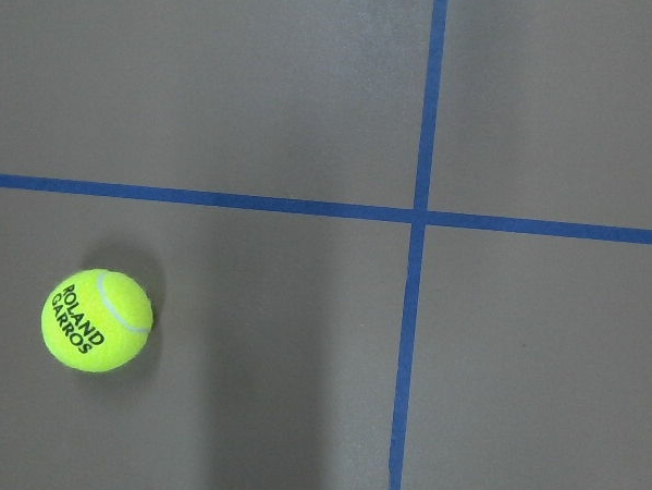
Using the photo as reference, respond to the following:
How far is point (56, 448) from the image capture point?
0.38 meters

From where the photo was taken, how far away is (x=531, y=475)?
354mm

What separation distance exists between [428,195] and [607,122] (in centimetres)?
13.6

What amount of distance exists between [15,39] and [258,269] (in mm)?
261

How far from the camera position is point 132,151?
38.2 centimetres

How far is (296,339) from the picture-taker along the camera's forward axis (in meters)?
0.37

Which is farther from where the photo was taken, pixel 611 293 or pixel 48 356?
pixel 48 356

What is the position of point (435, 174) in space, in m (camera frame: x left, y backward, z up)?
(-0.080, -0.362, 0.051)

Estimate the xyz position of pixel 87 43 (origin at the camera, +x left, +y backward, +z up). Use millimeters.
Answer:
(182, -386, 154)

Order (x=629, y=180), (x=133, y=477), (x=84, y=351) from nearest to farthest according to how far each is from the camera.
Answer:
(x=84, y=351)
(x=629, y=180)
(x=133, y=477)

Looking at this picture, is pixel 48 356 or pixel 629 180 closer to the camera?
pixel 629 180

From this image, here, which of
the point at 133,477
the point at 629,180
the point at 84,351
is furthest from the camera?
the point at 133,477

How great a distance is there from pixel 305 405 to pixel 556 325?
19.0 centimetres

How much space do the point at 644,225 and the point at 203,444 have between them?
35.6cm

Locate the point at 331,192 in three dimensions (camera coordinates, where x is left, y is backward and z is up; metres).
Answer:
(-0.004, -0.369, 0.039)

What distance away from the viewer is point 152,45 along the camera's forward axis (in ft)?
1.25

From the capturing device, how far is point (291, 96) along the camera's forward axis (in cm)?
37.2

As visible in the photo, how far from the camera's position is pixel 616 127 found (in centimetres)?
35.2

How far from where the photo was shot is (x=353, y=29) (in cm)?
36.9

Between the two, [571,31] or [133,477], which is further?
[133,477]

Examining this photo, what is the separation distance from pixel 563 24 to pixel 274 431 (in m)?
0.36

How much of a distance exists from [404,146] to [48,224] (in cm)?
27.6

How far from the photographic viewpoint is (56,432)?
0.38 metres
